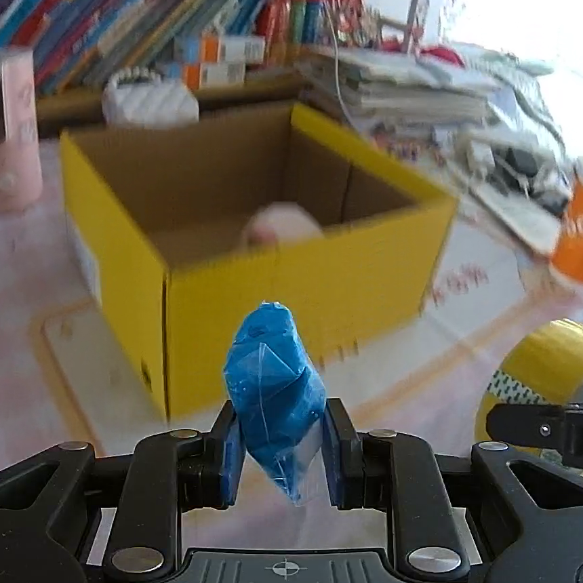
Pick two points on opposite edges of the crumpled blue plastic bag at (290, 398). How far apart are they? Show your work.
Physical size ≈ 2.4 cm
Edge pixels: (236, 417), (325, 387)
Size in the image = √((325 − 236)² + (417 − 387)²) = 94 px
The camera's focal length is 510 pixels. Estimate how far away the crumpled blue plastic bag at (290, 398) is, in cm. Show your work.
Depth = focal length × physical size ÷ size in the image = 510 × 2.4 ÷ 94 = 13.0 cm
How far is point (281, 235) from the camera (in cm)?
36.9
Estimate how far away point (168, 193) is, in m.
0.464
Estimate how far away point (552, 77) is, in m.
1.592
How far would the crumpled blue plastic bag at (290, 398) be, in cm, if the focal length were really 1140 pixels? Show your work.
Depth = focal length × physical size ÷ size in the image = 1140 × 2.4 ÷ 94 = 29.1 cm
